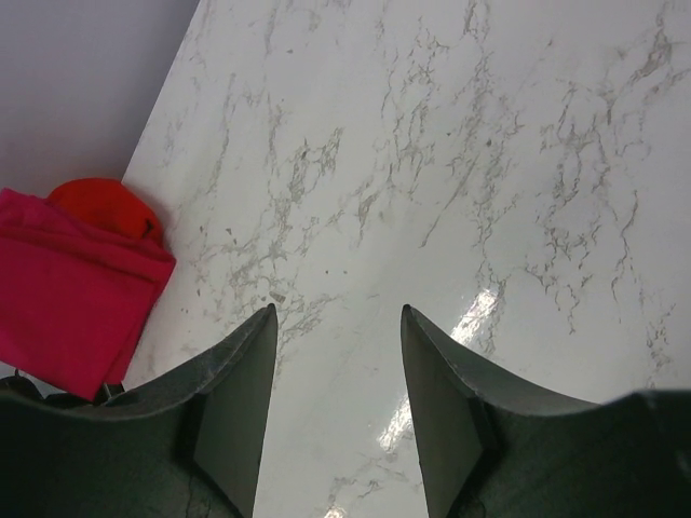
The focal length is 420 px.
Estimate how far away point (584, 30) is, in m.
0.296
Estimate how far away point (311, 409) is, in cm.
39.5
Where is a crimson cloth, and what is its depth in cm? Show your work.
Position in the image: (82, 285)
Edge pixels: (32, 373), (88, 225)
Span in the image = sqrt((88 - 32)^2 + (373 - 225)^2) = 158 px
Real span: about 21.3 cm
Depth = focal length * real span / span in the image = 420 * 21.3 / 158 = 56.6 cm
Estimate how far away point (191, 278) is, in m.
0.556
